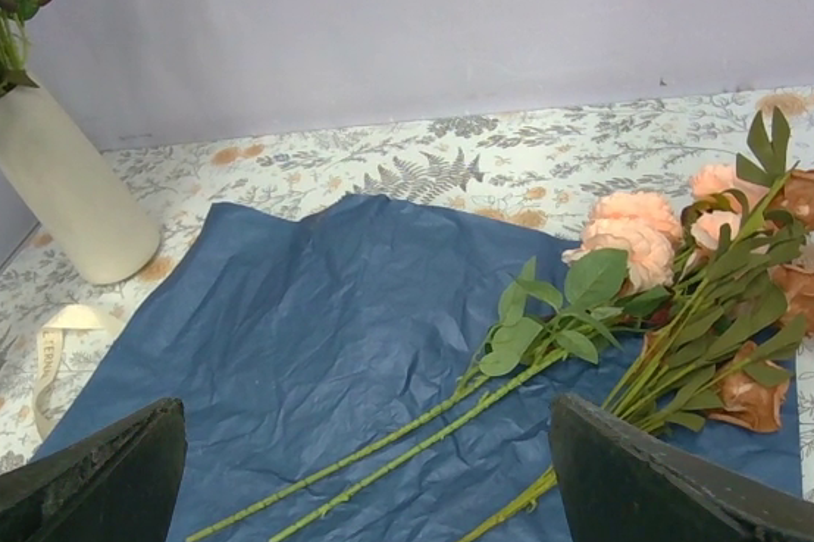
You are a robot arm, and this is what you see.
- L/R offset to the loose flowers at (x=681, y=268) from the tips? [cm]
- Right: 23 cm.
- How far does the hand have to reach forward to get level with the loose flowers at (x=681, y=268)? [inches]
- 10 in.
